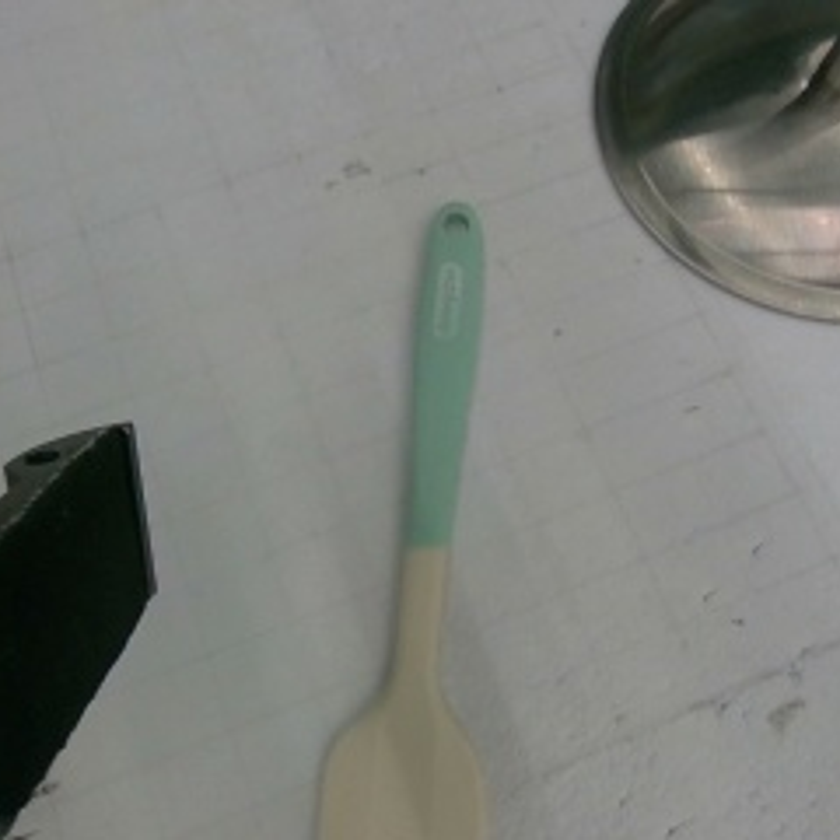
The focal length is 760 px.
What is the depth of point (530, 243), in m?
0.234
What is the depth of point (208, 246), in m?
0.235
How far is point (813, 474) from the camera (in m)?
0.212
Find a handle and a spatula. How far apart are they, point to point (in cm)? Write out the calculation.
Handle: at (449, 306), depth ≈ 22.9 cm
Spatula: at (404, 778), depth ≈ 19.2 cm
Offset in the image plane ≈ 12.5 cm
Depth offset = 22.9 - 19.2 = 3.7 cm
Distance = √(offset in the image plane² + depth offset²) = √(12.5² + 3.7²) = 13.0 cm
